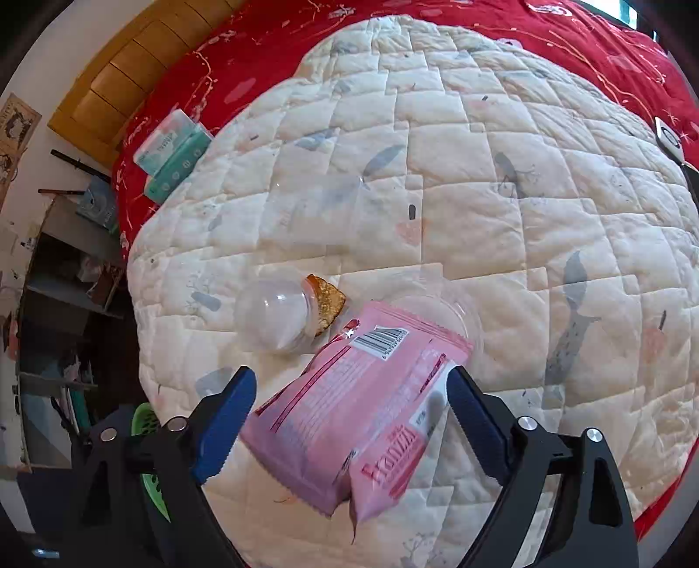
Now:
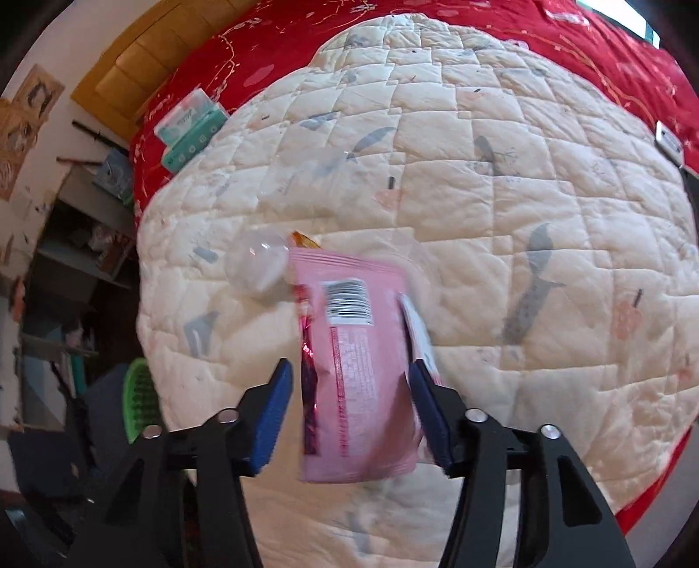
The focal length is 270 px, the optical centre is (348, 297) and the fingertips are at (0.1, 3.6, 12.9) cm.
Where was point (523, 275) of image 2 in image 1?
[562, 312]
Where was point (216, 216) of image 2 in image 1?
[212, 254]
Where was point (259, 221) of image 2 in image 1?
[262, 260]
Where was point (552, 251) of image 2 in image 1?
[587, 282]
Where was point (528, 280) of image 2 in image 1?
[567, 316]
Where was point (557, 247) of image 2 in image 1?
[591, 278]
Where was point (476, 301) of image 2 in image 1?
[517, 343]
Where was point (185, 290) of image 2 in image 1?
[188, 342]
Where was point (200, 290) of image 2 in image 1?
[205, 342]
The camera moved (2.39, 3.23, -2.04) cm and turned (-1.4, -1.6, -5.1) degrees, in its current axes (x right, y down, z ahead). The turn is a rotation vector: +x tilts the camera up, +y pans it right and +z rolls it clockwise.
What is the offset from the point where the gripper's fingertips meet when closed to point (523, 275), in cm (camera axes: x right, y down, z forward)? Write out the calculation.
In image 1: (562, 312)
Lens distortion: too large to triangulate
Estimated depth ≈ 14.8 cm
Right of the camera ≈ 11.4 cm
Down from the camera ≈ -1.4 cm
From the fingertips = (right, down, depth) - fingertips = (11.4, -1.4, 14.8) - (0.1, 3.6, 12.9) = (11.3, -5.0, 1.9) cm
Would closing now pinch that exact spot? no
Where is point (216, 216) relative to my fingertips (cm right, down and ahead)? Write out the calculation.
In image 1: (212, 254)
Lens distortion: too large to triangulate
Estimated depth ≈ 28.5 cm
Right of the camera ≈ -15.9 cm
Down from the camera ≈ -9.7 cm
From the fingertips = (right, down, depth) - fingertips = (-15.9, -9.7, 28.5) - (0.1, 3.6, 12.9) = (-16.0, -13.3, 15.6) cm
Would closing now pinch that exact spot? no
